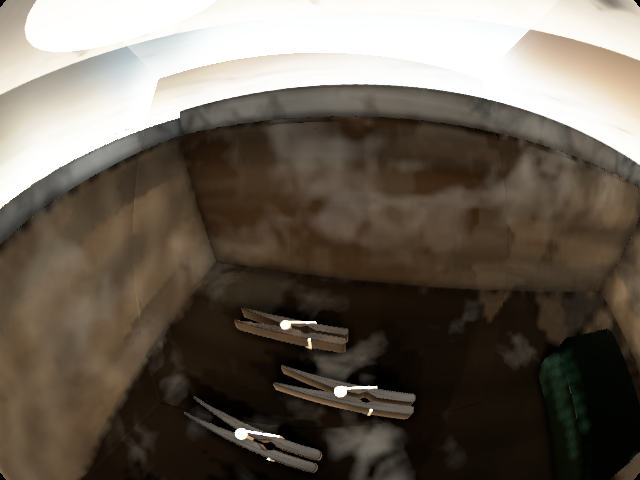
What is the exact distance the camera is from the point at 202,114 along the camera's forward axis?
0.139 metres

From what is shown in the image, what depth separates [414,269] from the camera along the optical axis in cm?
16.2

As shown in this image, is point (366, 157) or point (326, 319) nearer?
point (366, 157)

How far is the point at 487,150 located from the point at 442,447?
0.158 meters

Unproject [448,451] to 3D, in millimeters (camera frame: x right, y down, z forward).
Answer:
(63, 104, 71)

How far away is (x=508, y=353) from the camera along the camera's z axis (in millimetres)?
109

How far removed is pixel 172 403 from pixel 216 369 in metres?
0.037

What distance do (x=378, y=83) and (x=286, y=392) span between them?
16.9 centimetres

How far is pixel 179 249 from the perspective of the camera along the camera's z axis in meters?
0.158

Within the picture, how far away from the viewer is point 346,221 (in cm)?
15.3

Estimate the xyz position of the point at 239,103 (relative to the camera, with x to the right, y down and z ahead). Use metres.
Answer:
(-0.052, -0.088, 0.131)

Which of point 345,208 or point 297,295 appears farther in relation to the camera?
point 297,295

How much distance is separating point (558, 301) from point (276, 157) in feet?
0.847

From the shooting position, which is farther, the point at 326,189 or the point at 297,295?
the point at 297,295

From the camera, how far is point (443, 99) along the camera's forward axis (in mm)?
104

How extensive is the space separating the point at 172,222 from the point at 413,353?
0.183 meters

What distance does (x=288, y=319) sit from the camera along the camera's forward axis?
0.463 ft

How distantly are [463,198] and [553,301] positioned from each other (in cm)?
14.0

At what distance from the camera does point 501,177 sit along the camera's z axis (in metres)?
0.109

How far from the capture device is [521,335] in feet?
0.381

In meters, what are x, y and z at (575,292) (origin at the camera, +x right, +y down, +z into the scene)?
(0.246, 0.051, 0.130)
